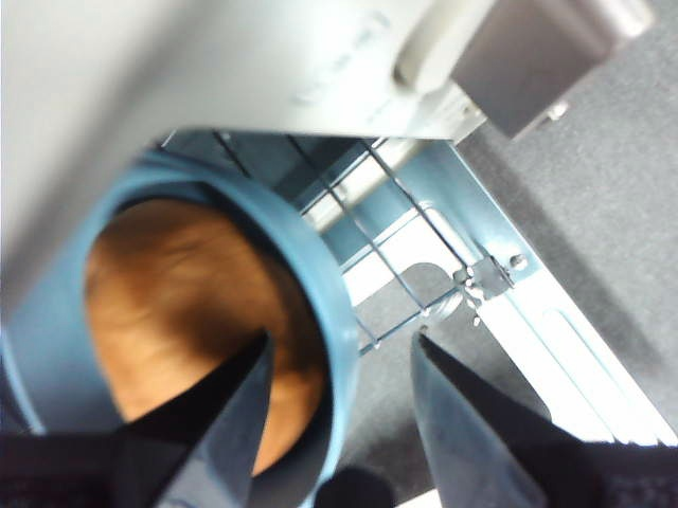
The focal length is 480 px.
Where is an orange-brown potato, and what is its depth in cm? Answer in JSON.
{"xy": [182, 290], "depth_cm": 13.0}
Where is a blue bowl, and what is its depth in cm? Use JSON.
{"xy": [57, 385], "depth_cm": 15.3}
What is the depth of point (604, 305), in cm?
21.5
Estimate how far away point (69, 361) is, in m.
0.15
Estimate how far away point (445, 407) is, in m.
0.10
